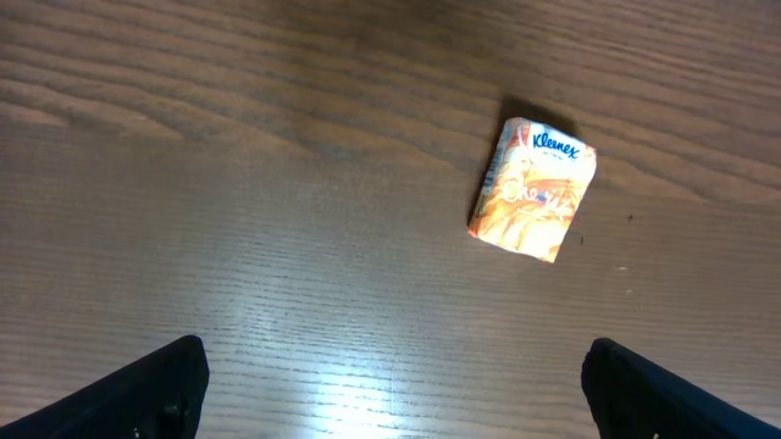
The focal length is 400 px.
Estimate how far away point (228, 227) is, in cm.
23.5
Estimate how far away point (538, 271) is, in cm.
26.6
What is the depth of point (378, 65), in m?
0.234
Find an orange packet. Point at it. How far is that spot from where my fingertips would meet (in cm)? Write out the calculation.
Where the fingertips would meet: at (389, 360), depth: about 9.5 cm
Orange packet: at (543, 164), depth: about 22.6 cm
Forward = object depth - fingertip depth = 22.6 - 9.5 = 13.1 cm
Right of the fingertips: about 8.7 cm
Down from the fingertips: about -6.6 cm
Distance = sqrt(forward^2 + right^2 + down^2) = sqrt(13.1^2 + 8.7^2 + (-6.6)^2) = 17.1 cm
